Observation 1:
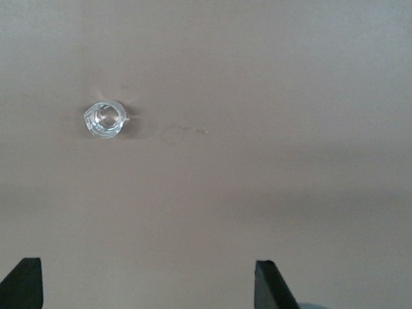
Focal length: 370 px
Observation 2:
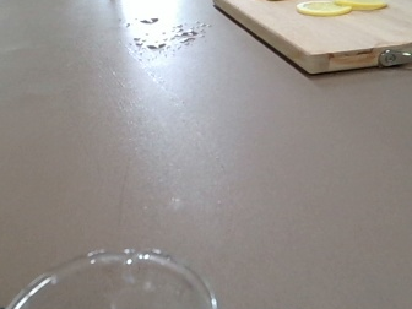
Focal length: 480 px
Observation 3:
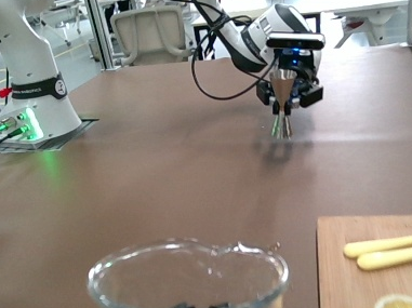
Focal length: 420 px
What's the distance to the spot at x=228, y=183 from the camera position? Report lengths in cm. 74.2 cm
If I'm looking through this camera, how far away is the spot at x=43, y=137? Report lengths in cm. 105.6 cm
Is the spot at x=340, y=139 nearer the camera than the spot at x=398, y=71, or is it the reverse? the spot at x=340, y=139
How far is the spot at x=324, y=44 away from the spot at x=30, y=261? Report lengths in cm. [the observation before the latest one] 30.1 cm
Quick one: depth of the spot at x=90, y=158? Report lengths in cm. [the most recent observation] 94.2 cm
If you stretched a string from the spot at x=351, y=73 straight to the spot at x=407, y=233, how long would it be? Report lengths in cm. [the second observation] 20.9 cm
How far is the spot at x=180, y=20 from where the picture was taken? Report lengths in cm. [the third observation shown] 255.3 cm
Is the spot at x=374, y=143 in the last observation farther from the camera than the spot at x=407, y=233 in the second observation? yes
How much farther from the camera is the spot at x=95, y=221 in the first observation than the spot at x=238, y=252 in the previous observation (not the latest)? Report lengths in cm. 36.2 cm
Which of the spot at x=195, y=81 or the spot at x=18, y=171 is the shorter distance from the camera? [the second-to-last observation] the spot at x=18, y=171
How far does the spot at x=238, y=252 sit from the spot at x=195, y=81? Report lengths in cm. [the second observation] 21.8 cm
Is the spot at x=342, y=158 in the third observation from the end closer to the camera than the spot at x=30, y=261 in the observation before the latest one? no
